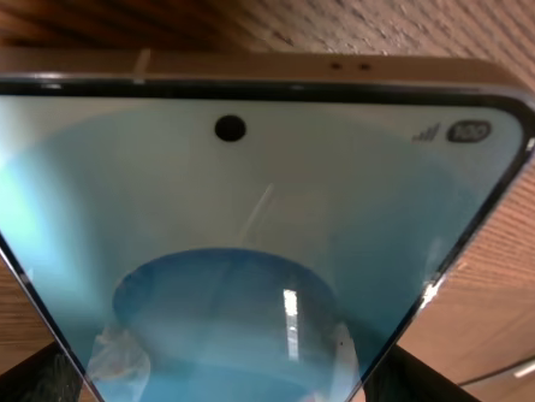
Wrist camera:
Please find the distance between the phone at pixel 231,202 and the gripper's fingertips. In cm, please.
5.6 centimeters, roughly.

